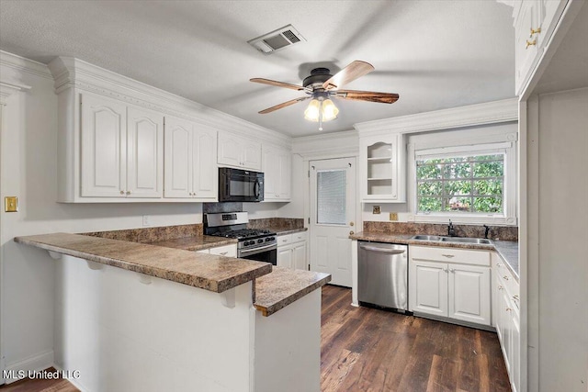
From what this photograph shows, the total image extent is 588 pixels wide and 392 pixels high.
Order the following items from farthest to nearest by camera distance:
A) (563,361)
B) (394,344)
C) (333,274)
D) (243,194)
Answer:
(333,274), (243,194), (394,344), (563,361)

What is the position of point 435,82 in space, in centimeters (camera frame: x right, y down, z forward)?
(126, -101, 256)

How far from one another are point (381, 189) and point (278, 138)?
69.2 inches

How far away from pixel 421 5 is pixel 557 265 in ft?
5.06

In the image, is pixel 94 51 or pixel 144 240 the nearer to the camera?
pixel 94 51

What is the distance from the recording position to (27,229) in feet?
7.13

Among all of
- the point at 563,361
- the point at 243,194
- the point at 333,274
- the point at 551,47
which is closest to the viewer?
the point at 551,47

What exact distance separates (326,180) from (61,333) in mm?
3591

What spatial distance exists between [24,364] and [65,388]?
519 mm

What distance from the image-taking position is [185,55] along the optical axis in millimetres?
2100

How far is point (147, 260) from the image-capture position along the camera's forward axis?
1.20 metres

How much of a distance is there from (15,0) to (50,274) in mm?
1889

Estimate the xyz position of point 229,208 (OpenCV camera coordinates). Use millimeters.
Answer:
(-895, 178, 3967)

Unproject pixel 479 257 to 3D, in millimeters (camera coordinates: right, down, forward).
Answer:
(1858, 618, 2883)

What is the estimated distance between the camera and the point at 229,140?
3.62 metres

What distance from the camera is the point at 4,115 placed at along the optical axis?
2076 mm

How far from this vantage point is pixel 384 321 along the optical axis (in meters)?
3.12

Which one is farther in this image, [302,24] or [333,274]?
[333,274]

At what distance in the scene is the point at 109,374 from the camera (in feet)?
5.58

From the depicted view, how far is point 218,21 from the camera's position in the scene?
1.70 m

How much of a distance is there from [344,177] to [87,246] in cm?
351

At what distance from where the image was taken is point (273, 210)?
4938mm

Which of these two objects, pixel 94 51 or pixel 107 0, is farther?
pixel 94 51
